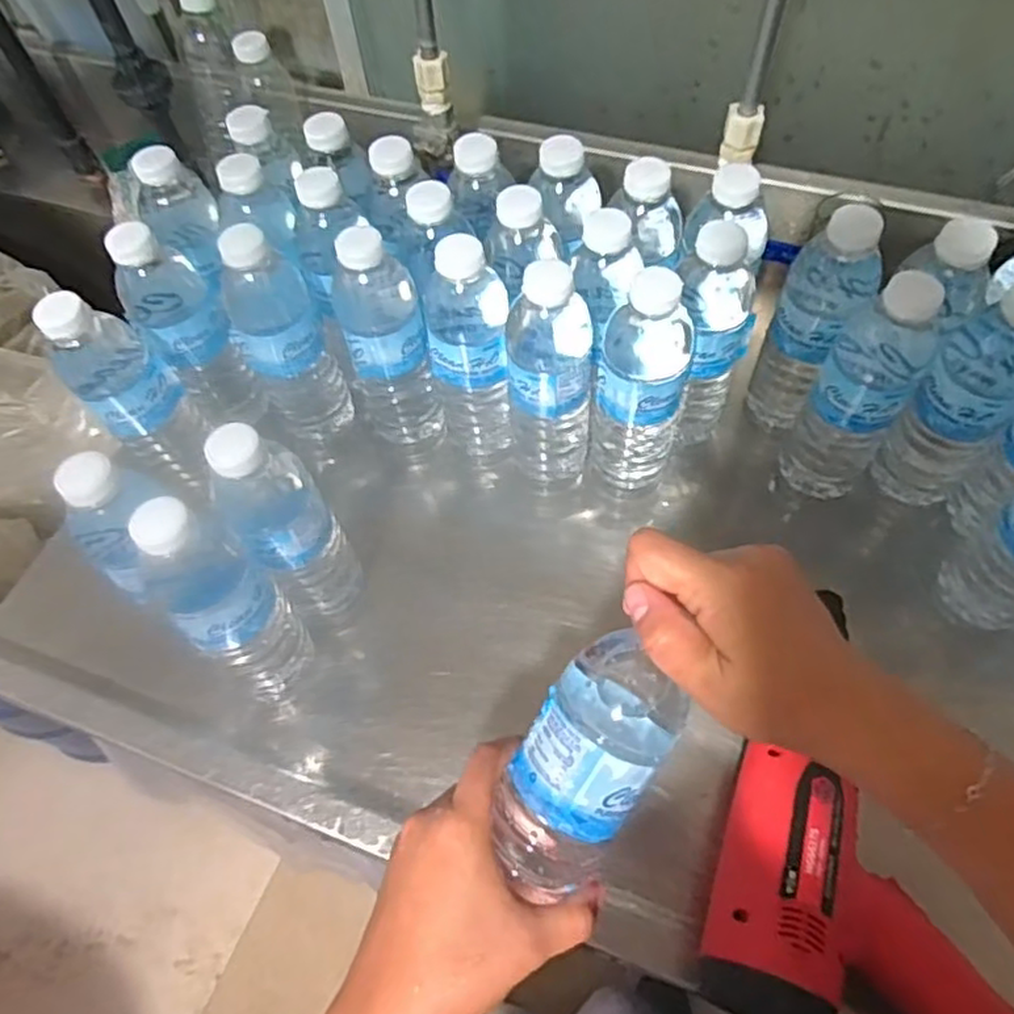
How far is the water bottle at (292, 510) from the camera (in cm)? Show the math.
Edge pixels: (219, 426), (347, 611)
Actual size ≈ 15.1 cm
Size in pixels = √((347 − 219)² + (611 − 426)²) = 225 px
Focal length ≈ 740 px
Distance = focal length × actual size / size in pixels = 740 × 15.1 / 225 = 49.7 cm
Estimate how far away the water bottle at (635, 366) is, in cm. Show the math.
Edge pixels: (656, 266), (628, 494)
Actual size ≈ 16.6 cm
Size in pixels = √((656 − 628)² + (494 − 266)²) = 230 px
Distance = focal length × actual size / size in pixels = 740 × 16.6 / 230 = 53.4 cm
